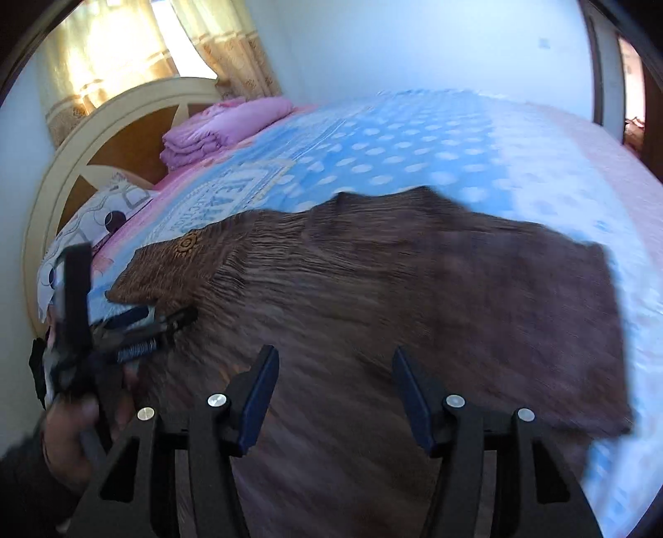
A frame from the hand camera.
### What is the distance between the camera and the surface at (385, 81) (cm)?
Somewhere near 153 cm.

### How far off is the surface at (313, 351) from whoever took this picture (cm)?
18 cm, roughly.

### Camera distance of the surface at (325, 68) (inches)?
The depth is 63 in.

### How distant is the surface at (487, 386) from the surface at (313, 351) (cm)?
The distance is about 12 cm.

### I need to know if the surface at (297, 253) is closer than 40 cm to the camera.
yes

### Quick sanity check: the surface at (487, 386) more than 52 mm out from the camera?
yes

